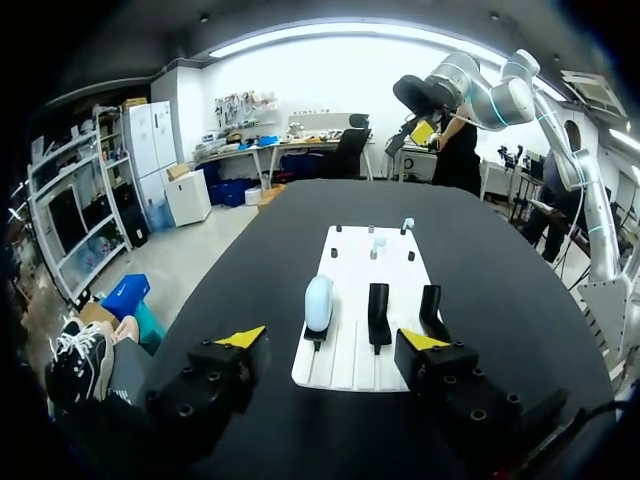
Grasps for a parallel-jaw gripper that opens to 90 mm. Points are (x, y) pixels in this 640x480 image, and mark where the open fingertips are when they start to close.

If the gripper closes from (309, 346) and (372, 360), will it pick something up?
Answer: No

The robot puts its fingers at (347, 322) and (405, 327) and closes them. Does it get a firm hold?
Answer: Yes

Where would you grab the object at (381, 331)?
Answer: [[356, 323], [395, 324]]

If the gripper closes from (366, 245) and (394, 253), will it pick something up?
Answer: Yes

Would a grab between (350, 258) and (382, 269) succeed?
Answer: No

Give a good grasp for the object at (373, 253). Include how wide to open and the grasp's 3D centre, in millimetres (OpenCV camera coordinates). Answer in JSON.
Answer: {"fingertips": [[367, 248], [390, 255]], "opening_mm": 39, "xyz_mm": [69, 0, 326]}

